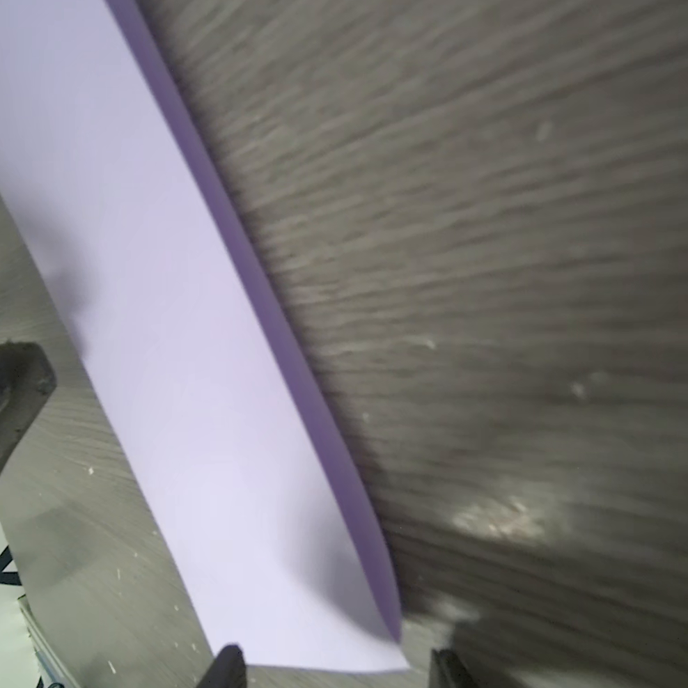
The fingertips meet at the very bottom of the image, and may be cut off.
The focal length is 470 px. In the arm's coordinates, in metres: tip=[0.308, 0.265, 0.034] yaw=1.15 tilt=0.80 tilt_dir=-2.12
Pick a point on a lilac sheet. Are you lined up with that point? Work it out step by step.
Lilac sheet: at (67, 99)
Where the gripper would land if lowered straight down: (376, 632)
Offset right in the picture ≈ -0.097 m
Offset up in the picture ≈ 0.106 m
Picture right, in the arm's axes = (cos(yaw), sin(yaw)) = (cos(1.15), sin(1.15)) = (0.408, 0.913)
Picture up, in the arm's axes = (-sin(yaw), cos(yaw)) = (-0.913, 0.408)
Move = offset right * picture right + offset up * picture up = -0.097 * (0.408, 0.913) + 0.106 * (-0.913, 0.408) = (-0.136, -0.045) m
Target = tip + move = (0.308, 0.265) + (-0.136, -0.045) = (0.172, 0.220) m
Length of the move = sqrt((-0.136)^2 + (-0.045)^2) = 0.143 m
Lined up (within 0.02 m)? 0.143 >= 0.02, so no
